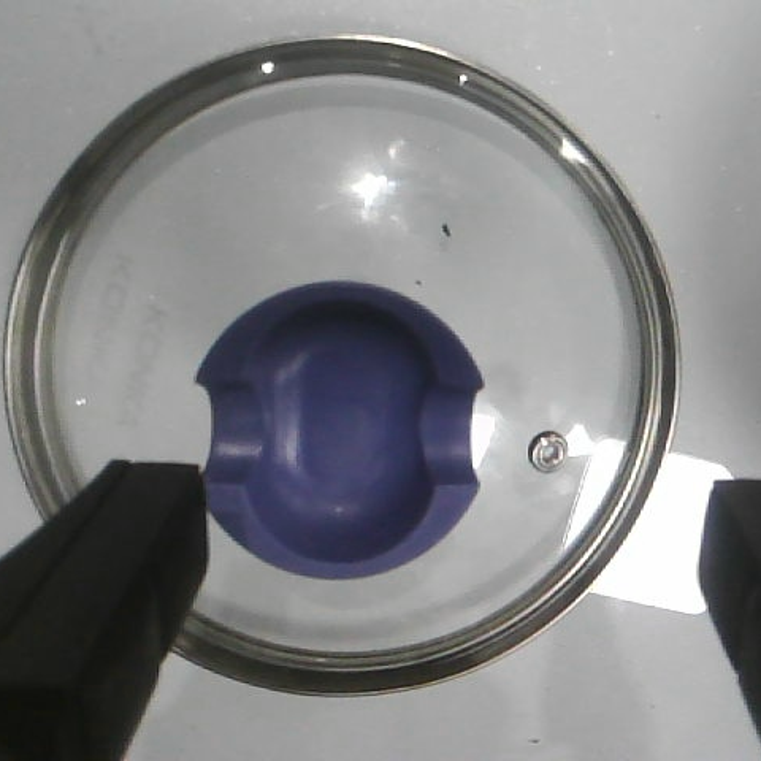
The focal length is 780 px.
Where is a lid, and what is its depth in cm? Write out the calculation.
Pixel: (340, 249)
Endpoints: (112, 124), (578, 595)
Size in the image = sqrt((578 - 112)^2 + (595 - 124)^2) = 663 px
Actual size ≈ 17.6 cm
Depth = focal length * actual size / size in the image = 780 * 17.6 / 663 = 20.7 cm
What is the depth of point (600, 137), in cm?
20.9
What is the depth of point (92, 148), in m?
0.197
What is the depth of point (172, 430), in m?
0.210
